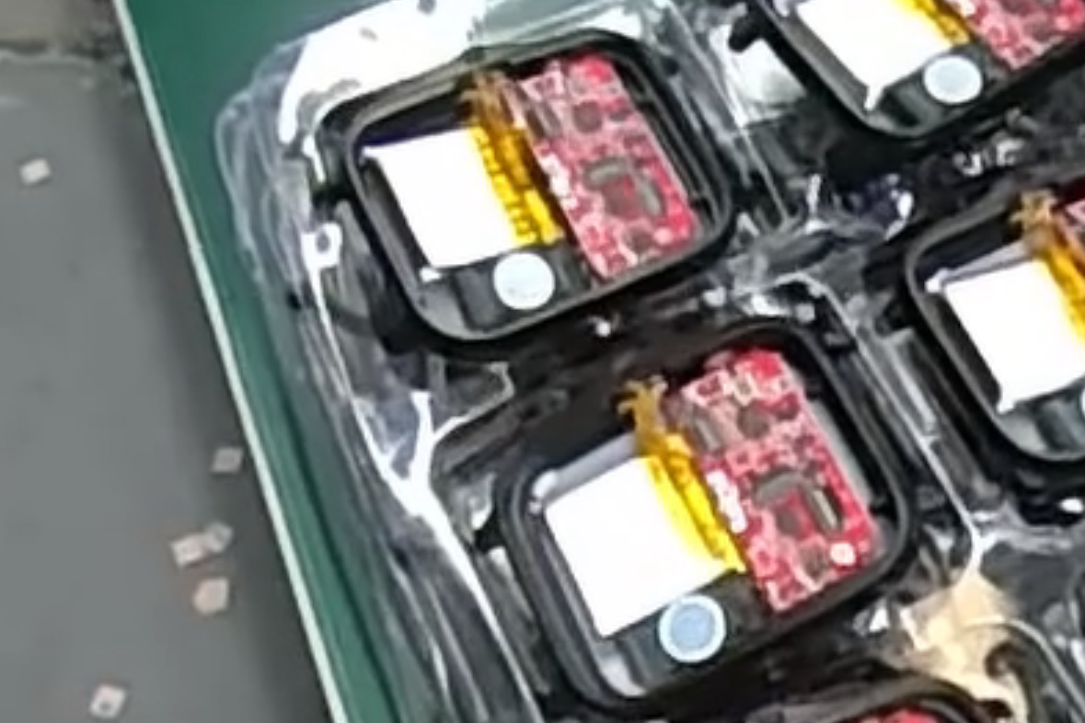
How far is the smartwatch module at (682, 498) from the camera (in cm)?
21.0
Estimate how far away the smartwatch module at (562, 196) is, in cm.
23.0
